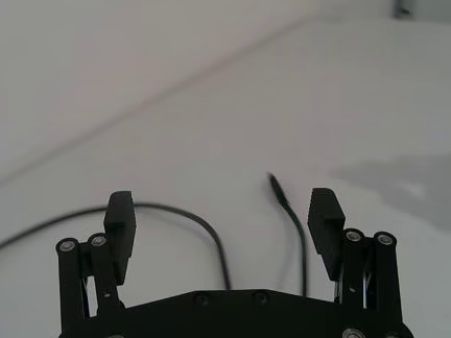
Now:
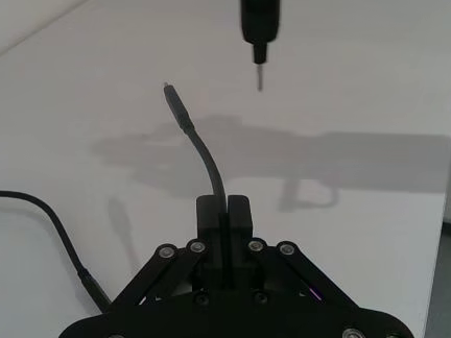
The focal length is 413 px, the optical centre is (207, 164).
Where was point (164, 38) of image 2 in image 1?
[336, 81]
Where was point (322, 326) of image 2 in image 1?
on the gripper
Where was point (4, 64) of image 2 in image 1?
[187, 94]
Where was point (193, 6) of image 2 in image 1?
[369, 53]
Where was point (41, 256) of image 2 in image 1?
[199, 266]
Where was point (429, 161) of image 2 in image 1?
out of view
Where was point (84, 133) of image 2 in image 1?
[250, 162]
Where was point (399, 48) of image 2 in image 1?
out of view
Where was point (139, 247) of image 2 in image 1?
[291, 278]
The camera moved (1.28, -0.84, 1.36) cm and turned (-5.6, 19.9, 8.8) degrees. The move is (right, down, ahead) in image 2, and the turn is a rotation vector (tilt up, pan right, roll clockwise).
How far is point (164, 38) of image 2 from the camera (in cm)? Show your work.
Match in image 1: (336, 81)
Lens distortion: small
Corrected for the turn = (336, 81) rotated by (5.6, -19.9, -8.8) degrees = (173, 34)
Disparity in x = 173 - 164 = 9 px, too small to triangulate
Estimated depth ~ 52.1 cm
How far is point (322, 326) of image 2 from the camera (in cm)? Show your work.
Match in image 1: it moves with the camera, so can't triangulate
Estimated depth ~ 10.4 cm
